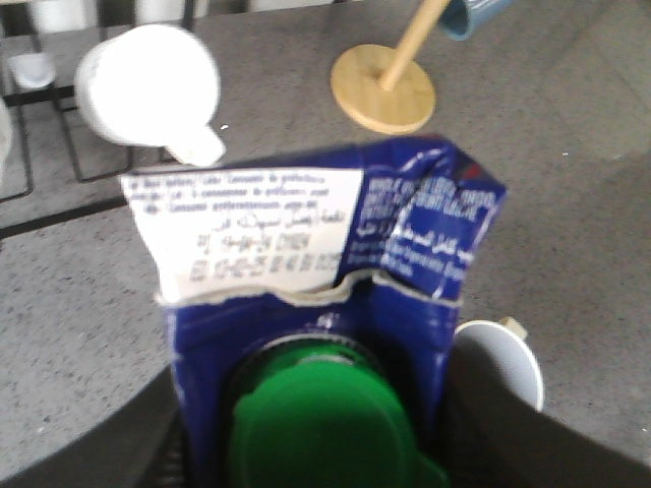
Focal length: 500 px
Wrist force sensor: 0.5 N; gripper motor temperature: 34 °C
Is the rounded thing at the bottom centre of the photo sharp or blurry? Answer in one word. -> Blurry
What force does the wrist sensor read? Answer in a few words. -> 0.5 N
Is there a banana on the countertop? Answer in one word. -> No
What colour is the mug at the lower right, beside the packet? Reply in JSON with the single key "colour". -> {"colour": "white"}
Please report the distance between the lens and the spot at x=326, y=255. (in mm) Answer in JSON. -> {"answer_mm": 80}
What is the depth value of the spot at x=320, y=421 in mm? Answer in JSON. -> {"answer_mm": 76}
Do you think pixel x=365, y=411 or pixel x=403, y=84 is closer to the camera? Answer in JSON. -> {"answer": "pixel x=365, y=411"}
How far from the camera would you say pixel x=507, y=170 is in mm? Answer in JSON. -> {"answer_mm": 608}
